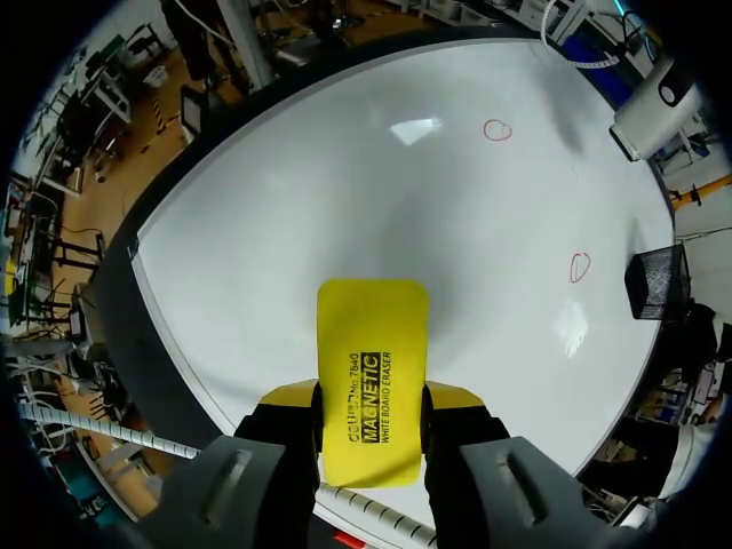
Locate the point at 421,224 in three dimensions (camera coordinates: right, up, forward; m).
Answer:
(0.036, 0.041, 0.173)

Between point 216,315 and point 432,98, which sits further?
point 432,98

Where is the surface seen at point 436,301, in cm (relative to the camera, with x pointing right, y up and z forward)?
(4.6, -1.5, 16.8)

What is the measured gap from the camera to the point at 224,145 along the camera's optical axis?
17.5cm

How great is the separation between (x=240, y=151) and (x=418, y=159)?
0.521 feet

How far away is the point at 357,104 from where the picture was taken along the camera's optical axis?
0.597ft

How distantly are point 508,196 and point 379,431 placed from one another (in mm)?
202

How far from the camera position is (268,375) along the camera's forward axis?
0.519 ft

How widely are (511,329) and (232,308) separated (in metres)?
0.220

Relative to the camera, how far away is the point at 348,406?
8.9 cm

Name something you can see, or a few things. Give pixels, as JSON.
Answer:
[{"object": "black mesh basket", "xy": [655, 283]}]

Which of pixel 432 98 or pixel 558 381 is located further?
pixel 432 98

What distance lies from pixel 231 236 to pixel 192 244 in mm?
43

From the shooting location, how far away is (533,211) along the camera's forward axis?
0.586 feet

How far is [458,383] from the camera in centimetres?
16.3

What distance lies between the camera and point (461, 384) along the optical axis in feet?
0.535

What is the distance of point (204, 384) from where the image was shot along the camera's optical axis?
0.154 m
